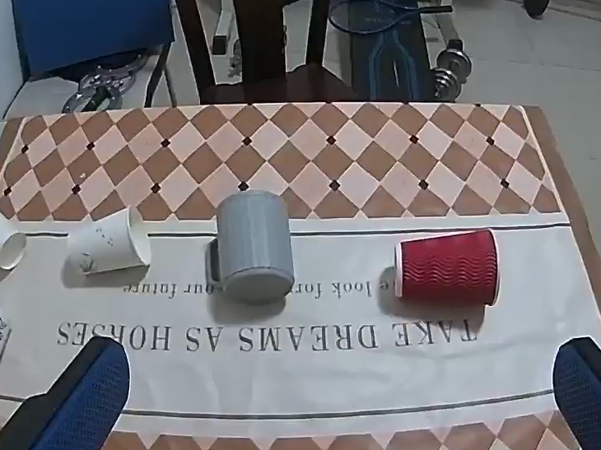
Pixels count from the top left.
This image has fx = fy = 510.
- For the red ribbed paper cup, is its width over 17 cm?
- No.
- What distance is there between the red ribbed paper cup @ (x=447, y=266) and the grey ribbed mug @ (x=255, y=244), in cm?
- Roughly 20.3 cm.
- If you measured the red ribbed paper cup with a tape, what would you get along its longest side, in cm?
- Roughly 11.1 cm.
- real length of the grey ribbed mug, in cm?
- Roughly 12.6 cm.
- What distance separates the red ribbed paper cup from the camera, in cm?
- Roughly 52.9 cm.
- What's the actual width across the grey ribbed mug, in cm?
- Roughly 8.7 cm.
